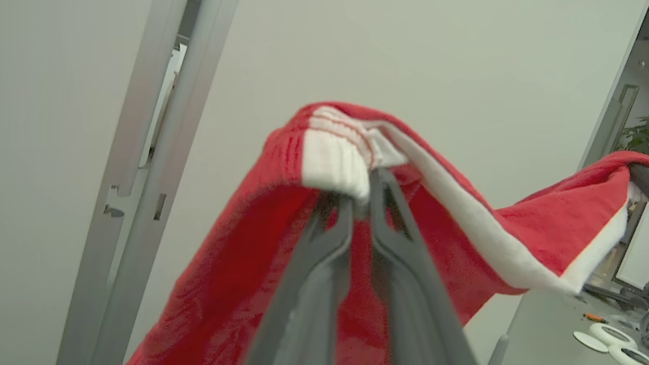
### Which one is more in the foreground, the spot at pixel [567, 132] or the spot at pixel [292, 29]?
spot at pixel [292, 29]

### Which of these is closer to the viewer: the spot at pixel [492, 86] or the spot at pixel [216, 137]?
spot at pixel [216, 137]

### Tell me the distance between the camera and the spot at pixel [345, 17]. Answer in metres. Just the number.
0.535

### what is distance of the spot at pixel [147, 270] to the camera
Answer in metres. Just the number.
0.531

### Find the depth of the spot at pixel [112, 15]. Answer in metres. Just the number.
0.410

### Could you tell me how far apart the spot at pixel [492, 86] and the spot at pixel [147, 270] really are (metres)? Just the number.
0.654

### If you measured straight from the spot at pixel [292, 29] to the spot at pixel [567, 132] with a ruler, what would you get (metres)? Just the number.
0.751

